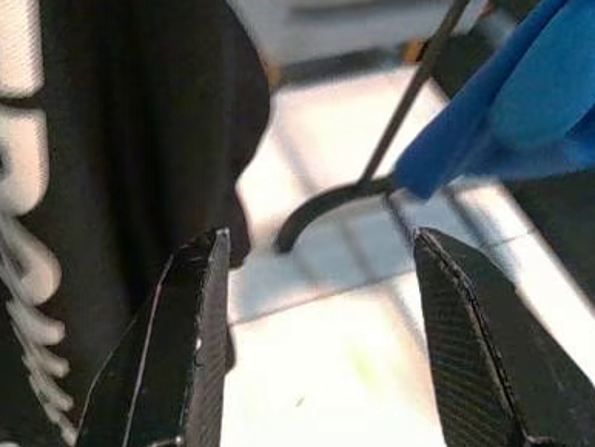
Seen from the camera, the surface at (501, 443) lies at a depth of 7.4 cm.
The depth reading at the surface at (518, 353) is 7.8 cm.
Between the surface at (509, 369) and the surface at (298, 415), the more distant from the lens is the surface at (298, 415).
